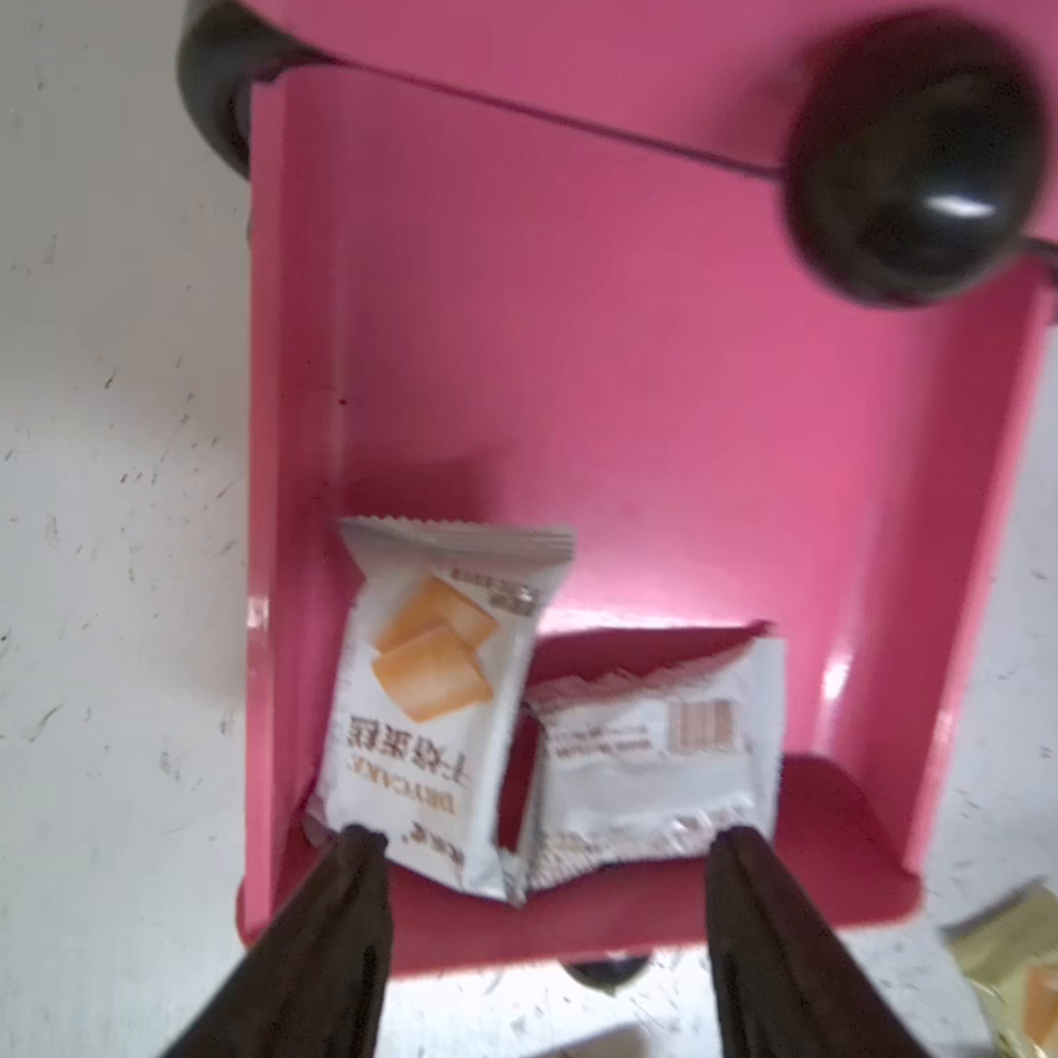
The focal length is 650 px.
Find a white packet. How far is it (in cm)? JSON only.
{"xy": [454, 596], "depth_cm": 14.2}
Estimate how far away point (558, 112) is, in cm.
9.6
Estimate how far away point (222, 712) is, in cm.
19.5
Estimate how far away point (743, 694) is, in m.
0.180
